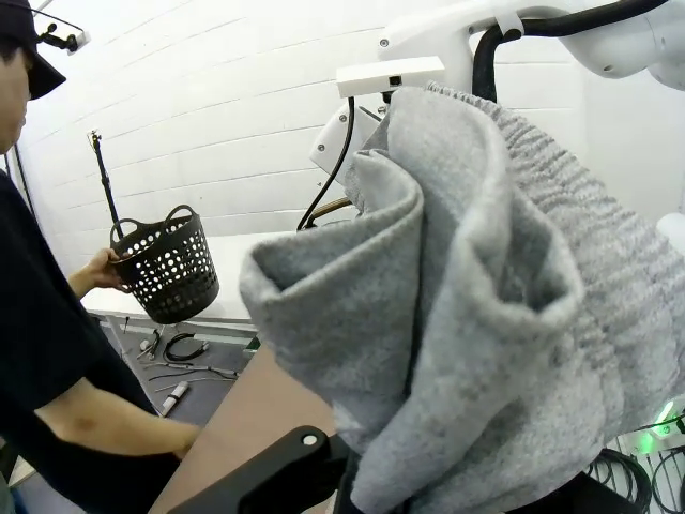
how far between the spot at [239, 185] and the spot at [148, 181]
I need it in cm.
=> 59.3 cm
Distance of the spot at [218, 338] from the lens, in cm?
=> 223.2 cm
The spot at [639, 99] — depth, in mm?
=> 1106 mm
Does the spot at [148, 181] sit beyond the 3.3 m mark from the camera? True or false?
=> false
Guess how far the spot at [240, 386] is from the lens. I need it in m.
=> 0.674 m
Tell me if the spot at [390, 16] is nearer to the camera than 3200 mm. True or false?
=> true
